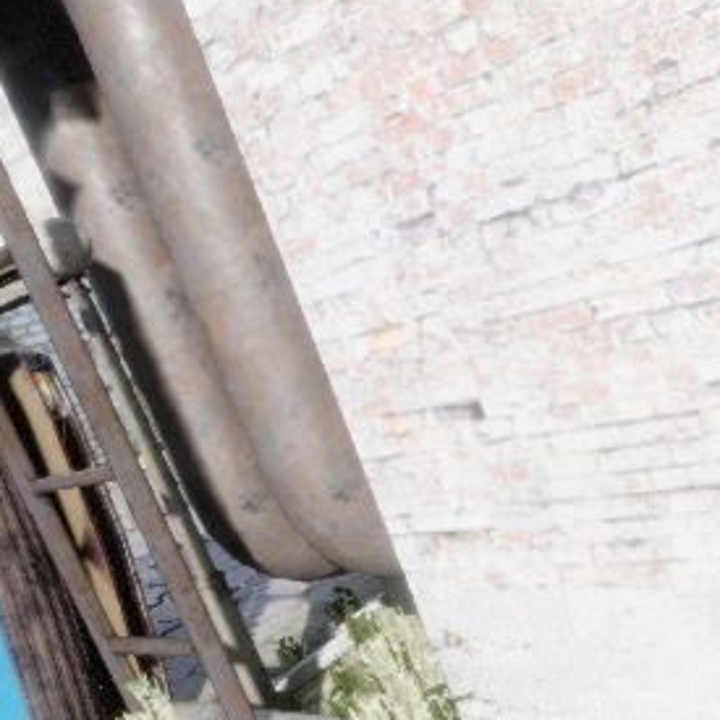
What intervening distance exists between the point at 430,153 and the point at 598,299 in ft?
2.75

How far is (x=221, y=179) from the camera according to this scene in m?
4.75

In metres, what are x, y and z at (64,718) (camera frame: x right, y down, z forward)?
(-1.77, 2.23, 5.43)

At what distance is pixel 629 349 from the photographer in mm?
2864

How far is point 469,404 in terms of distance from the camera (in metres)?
3.43

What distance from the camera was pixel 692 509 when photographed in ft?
9.41

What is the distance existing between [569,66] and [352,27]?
91 centimetres

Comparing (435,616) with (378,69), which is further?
(435,616)

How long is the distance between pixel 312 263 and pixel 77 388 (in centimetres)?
134

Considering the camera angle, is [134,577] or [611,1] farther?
[134,577]

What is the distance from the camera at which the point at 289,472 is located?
16.0 ft

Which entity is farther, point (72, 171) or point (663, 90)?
point (72, 171)

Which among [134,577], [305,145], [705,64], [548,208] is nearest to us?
[705,64]

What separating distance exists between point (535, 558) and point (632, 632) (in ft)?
1.67

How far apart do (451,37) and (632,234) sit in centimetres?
92

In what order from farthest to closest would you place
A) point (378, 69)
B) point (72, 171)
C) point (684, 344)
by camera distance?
1. point (72, 171)
2. point (378, 69)
3. point (684, 344)

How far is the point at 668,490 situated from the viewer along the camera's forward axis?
9.56 ft

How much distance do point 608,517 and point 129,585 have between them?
14.2ft

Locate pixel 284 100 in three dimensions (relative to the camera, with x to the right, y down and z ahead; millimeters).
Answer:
(-262, -1013, 3603)

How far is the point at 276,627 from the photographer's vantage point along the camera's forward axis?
7.76 metres

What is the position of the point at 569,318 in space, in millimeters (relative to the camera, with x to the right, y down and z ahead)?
(771, -149, 2995)

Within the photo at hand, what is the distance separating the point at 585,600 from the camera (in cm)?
333

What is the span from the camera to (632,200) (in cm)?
271
